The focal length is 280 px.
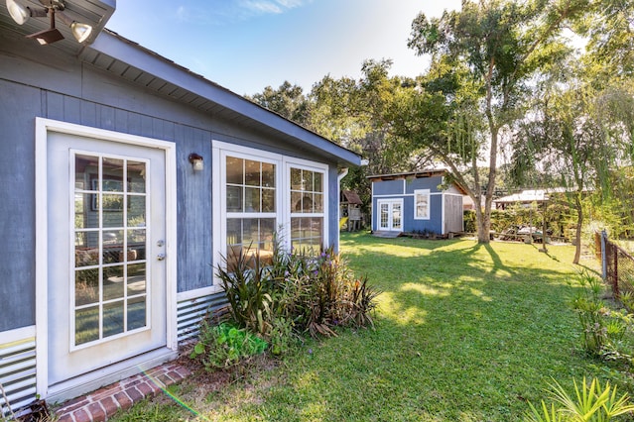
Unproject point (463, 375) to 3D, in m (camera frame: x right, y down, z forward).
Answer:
(1.42, 1.60, 2.71)

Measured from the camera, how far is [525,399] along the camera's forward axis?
7.73 feet

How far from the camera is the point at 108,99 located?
2548mm

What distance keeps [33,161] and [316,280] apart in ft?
9.49

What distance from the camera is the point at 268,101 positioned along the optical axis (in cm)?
2231

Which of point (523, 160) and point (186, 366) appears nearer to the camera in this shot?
point (186, 366)

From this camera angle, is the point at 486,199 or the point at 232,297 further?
the point at 486,199

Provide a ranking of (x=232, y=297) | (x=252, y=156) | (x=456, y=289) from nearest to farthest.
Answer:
(x=232, y=297), (x=252, y=156), (x=456, y=289)

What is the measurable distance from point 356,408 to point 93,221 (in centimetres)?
276

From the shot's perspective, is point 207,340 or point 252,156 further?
point 252,156

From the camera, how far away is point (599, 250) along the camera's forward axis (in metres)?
7.32

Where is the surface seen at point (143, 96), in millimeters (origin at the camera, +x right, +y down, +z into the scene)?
(-1724, -1137, 2789)

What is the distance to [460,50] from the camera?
35.1 ft

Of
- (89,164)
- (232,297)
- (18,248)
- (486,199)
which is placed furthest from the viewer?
(486,199)

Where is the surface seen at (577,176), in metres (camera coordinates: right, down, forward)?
(4.58, -0.60, 4.91)

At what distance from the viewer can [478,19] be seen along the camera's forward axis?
390 inches

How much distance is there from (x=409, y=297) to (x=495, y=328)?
1.54m

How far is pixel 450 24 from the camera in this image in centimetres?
1057

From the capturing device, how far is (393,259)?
29.7 feet

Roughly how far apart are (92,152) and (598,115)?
604cm

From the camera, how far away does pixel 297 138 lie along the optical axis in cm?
408

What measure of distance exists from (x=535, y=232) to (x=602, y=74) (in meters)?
11.0

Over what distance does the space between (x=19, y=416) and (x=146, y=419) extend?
0.83m
